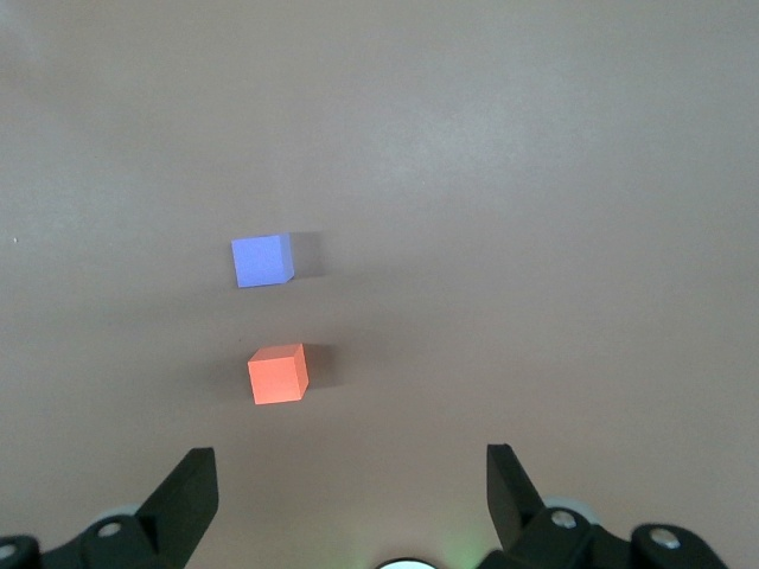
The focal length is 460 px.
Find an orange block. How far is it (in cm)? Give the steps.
Pixel: (278, 373)
Edges: (274, 346), (281, 403)
Span in pixels = √((281 − 274)² + (403 − 346)²) = 57 px
Real span ≈ 7.7 cm
Depth = focal length × real span ÷ span in pixels = 460 × 7.7 ÷ 57 = 62.1 cm
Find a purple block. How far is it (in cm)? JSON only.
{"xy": [261, 260], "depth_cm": 56.5}
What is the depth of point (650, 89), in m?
0.577
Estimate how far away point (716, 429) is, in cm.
66.5
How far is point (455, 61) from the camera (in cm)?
57.5
